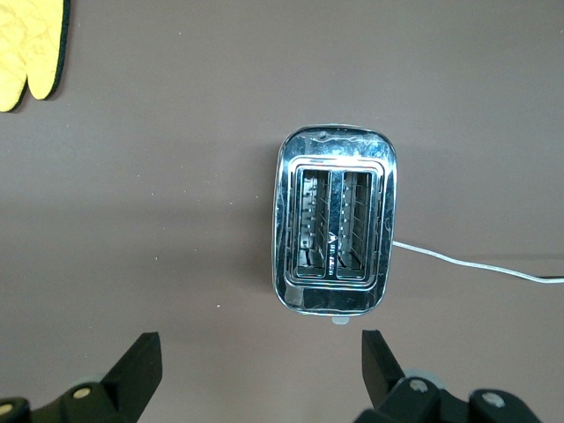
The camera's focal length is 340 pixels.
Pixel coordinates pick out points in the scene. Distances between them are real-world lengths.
How far apart, point to point, are point (369, 104) and point (271, 15)? Round it.
23 cm
Compare point (500, 404) with point (82, 252): which one is closer to the camera?
point (500, 404)
Looking at this photo, what's the depth of point (98, 263)? Round it.
64 cm
What distance is point (369, 104) from the camera at? Round it.
59 cm
Given 30 cm, is point (243, 14) nearer the camera than that? (yes/no)
no
depth of point (271, 15)
Round it.
58 cm
